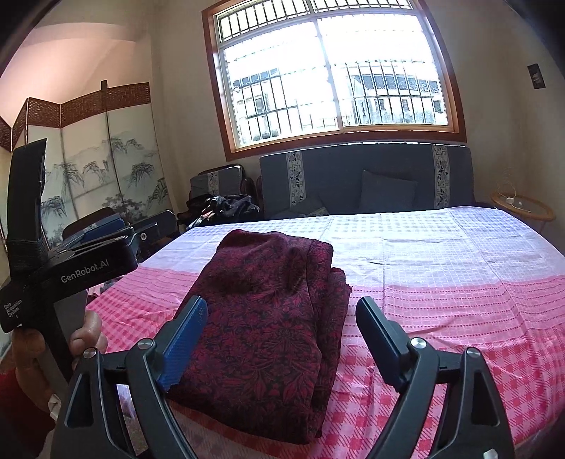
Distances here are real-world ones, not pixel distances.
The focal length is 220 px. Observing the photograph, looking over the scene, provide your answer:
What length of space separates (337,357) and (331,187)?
4.144ft

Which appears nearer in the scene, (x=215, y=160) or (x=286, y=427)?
(x=286, y=427)

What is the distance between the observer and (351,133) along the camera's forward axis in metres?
1.332

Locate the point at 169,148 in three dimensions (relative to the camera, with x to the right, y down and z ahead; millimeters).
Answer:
(-1174, -955, 1887)

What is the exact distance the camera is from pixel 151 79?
1.528 m

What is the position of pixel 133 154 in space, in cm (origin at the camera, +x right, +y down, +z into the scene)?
(-145.8, -83.3, 162.9)

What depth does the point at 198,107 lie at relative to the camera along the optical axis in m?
1.640

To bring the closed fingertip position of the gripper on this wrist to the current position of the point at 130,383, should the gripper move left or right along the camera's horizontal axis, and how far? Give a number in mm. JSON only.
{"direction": "left", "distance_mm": 44}

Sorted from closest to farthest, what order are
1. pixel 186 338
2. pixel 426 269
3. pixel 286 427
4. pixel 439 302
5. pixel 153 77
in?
pixel 186 338, pixel 286 427, pixel 439 302, pixel 426 269, pixel 153 77

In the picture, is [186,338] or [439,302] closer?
[186,338]

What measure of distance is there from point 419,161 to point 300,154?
785mm

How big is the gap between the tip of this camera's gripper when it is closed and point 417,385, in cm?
9.5

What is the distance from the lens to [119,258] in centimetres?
14.4

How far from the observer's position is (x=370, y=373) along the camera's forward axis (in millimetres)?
180

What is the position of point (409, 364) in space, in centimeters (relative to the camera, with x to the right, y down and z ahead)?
(4.1, 4.0, 5.3)

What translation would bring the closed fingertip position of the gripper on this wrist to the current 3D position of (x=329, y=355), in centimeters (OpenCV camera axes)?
(4.5, 7.9, 6.4)

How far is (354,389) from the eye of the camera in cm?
16.7

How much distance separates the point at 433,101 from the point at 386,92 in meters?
0.392

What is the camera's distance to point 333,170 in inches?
51.70

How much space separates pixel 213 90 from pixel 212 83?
0.077 meters

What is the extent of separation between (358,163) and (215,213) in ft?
3.008

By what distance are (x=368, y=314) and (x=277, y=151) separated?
65.83 inches

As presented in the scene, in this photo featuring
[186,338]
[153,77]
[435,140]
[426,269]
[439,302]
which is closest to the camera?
[186,338]

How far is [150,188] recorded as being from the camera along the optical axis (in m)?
1.838

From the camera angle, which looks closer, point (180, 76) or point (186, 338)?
point (186, 338)

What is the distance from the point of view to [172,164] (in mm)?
1951

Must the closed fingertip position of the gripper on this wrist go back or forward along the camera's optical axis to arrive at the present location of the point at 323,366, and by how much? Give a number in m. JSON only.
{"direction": "forward", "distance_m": 0.053}
